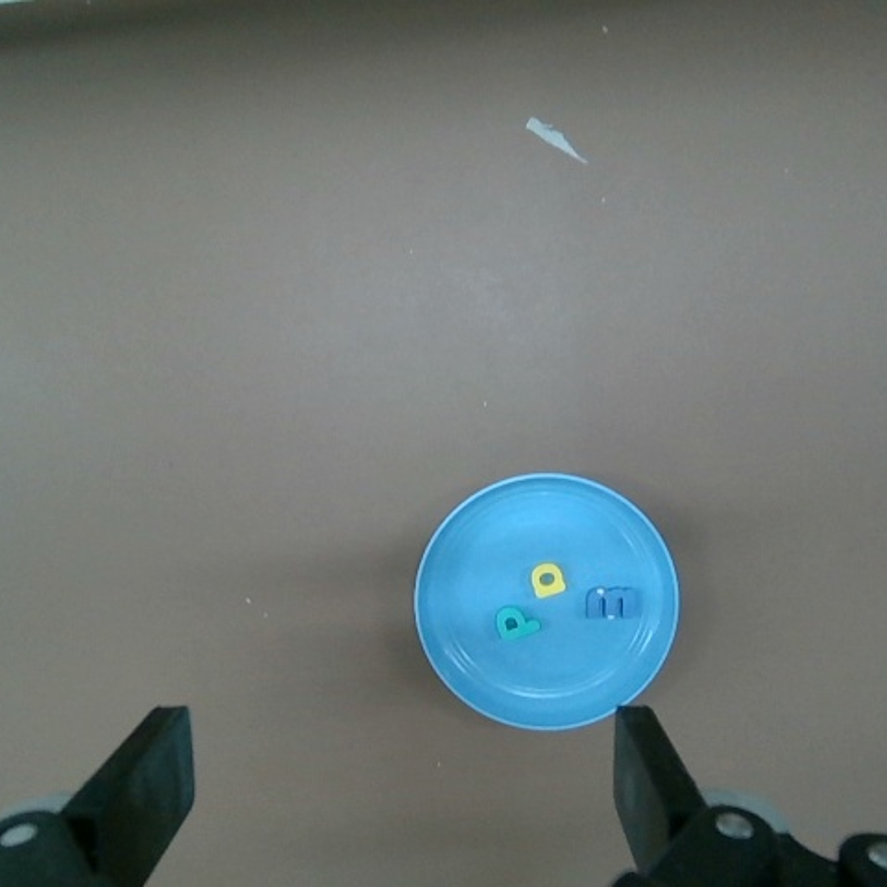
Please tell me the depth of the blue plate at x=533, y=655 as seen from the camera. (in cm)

55.8

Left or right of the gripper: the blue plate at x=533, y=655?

right

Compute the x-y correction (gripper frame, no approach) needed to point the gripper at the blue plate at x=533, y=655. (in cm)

7.4 right, 13.0 down

